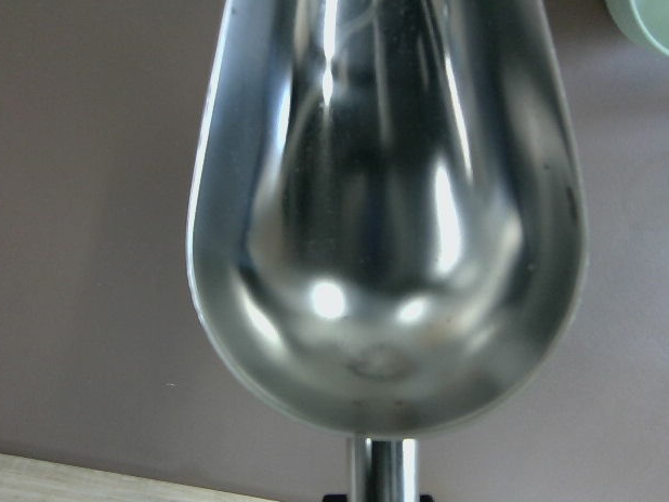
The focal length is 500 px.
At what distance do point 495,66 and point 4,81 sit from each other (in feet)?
0.986

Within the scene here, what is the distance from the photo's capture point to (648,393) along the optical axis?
483 millimetres

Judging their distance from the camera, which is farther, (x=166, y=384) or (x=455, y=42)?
(x=166, y=384)

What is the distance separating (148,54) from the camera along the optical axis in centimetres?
31.8

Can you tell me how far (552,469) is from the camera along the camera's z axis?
1.616 ft

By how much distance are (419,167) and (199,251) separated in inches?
2.47

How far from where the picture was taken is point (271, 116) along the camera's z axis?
13.4 centimetres

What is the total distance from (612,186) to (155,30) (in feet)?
1.179

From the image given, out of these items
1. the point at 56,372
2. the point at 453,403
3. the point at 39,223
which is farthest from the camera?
the point at 56,372

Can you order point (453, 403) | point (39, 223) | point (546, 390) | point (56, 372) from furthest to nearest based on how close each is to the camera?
point (546, 390) > point (56, 372) > point (39, 223) > point (453, 403)

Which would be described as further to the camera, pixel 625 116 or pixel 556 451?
pixel 556 451

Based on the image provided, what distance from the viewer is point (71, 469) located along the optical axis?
0.397m

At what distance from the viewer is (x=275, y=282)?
0.430 feet

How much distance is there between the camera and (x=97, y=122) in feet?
1.068

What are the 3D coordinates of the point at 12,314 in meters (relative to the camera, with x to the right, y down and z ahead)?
(-0.229, 0.045, 0.356)

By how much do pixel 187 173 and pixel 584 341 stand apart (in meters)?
0.367

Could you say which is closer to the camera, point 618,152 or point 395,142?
point 395,142

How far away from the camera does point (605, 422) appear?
0.485 meters

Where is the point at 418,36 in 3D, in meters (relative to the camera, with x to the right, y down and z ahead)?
(0.023, -0.058, 0.135)

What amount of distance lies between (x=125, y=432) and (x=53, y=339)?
0.095 m

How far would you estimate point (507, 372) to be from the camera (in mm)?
138

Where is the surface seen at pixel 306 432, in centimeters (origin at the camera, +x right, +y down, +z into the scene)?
(-2.4, 15.5, 42.9)

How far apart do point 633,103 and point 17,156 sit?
443mm
